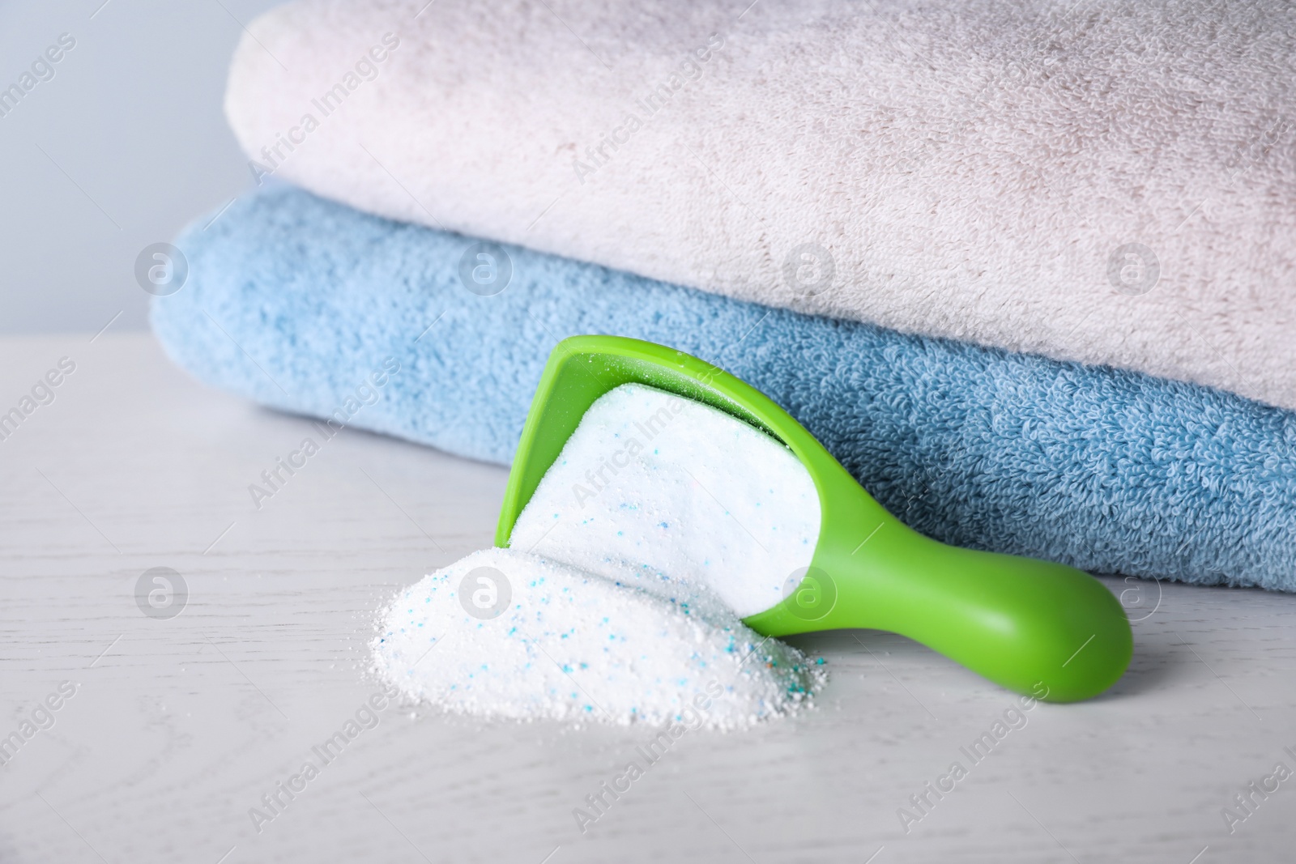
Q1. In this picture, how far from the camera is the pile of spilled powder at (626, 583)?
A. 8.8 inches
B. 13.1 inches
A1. B. 13.1 inches

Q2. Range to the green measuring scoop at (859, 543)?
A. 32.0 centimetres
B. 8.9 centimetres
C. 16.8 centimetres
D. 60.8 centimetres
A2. A. 32.0 centimetres

